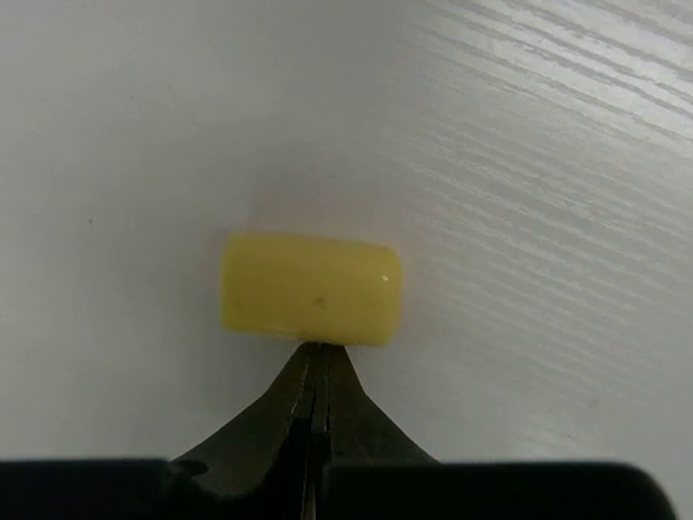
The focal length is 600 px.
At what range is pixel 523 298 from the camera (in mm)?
145

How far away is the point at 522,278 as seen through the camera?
0.473ft

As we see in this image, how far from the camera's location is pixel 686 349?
5.67 inches

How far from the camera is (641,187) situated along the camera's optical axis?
0.138 m

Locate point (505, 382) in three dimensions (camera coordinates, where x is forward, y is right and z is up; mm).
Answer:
(149, 40, -31)

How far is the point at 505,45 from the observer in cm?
13.5

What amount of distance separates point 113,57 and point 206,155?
0.032 metres

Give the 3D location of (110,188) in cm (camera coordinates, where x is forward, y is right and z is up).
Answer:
(14.8, -5.9, 1.8)

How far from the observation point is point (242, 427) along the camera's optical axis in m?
0.091

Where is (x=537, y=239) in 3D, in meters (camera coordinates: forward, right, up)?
(0.142, 0.046, 0.005)

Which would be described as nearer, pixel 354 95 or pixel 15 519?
pixel 15 519

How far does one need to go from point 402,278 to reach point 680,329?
69mm

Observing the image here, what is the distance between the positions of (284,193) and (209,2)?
0.154 feet

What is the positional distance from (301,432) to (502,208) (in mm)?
78

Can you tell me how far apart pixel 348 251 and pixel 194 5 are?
0.221 feet

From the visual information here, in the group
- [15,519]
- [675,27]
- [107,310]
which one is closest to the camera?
[15,519]

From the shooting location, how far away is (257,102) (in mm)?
141

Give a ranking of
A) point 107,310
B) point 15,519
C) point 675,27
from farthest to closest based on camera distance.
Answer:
point 107,310 → point 675,27 → point 15,519

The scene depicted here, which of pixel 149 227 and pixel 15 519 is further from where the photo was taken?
pixel 149 227

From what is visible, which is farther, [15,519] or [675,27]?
[675,27]

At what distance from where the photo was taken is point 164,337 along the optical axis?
154 mm

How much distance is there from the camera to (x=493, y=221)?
0.466ft

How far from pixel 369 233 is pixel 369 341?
0.086 feet
